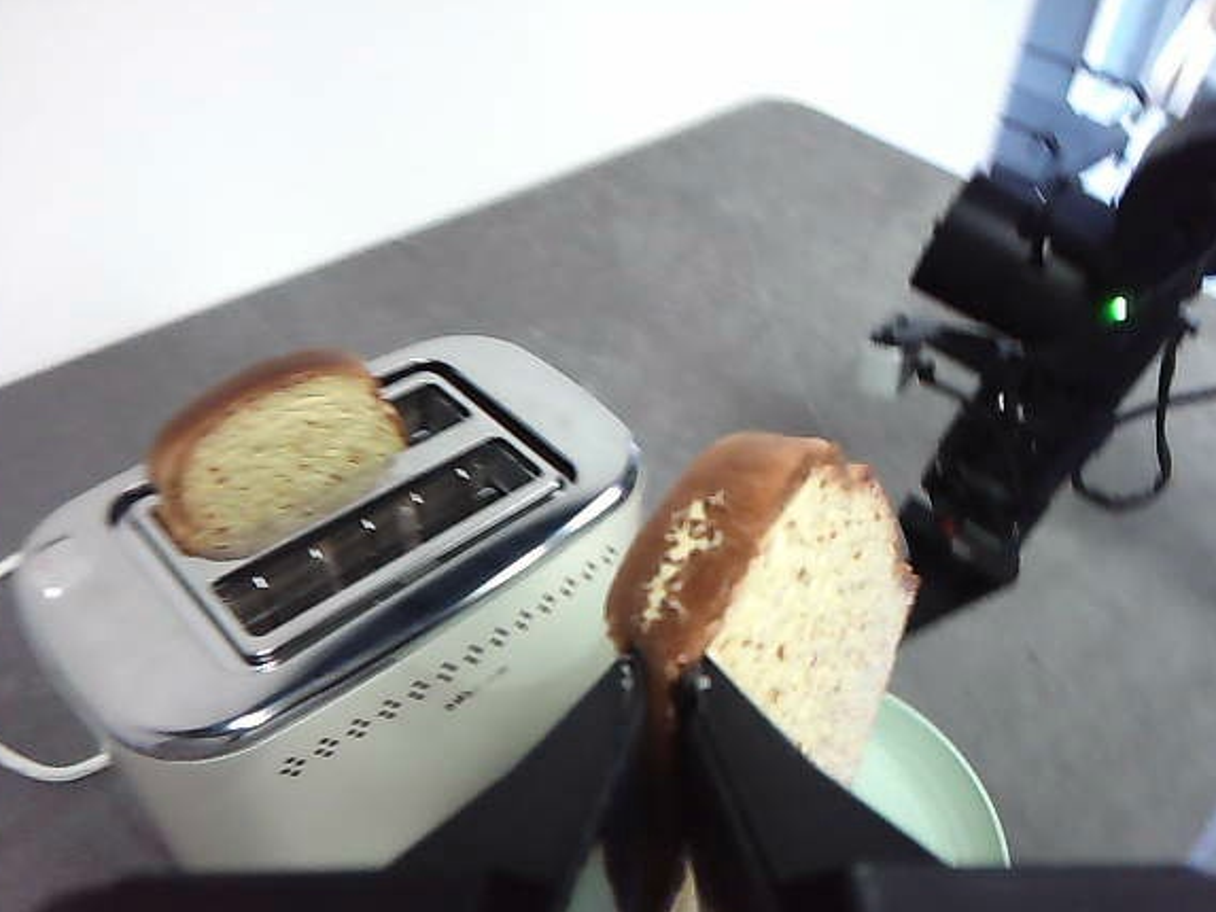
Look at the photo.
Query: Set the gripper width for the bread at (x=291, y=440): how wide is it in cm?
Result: About 6.7 cm.
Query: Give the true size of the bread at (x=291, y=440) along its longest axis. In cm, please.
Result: About 10.0 cm.
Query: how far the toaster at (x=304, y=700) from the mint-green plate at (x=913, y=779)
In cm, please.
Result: About 32.0 cm.
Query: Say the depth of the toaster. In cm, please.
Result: About 35.3 cm.
